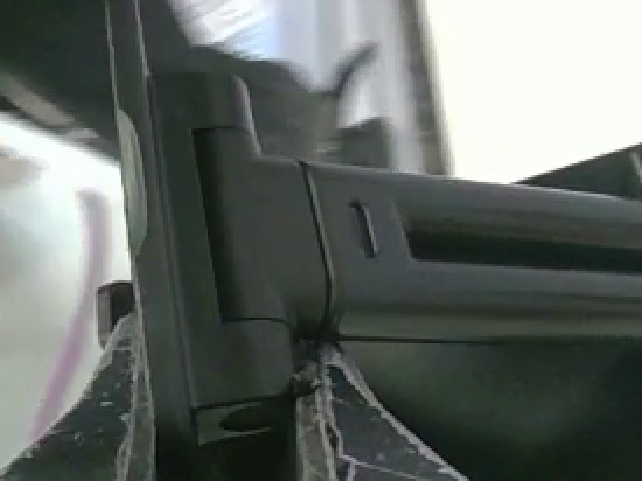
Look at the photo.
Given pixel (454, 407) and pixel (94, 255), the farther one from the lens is pixel (94, 255).
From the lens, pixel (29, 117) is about 204 millimetres away.
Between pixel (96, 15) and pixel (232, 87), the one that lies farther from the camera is pixel (96, 15).
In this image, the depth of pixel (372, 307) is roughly 129 millimetres.
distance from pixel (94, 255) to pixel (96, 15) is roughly 478 millimetres
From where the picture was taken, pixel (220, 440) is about 115 millimetres away.
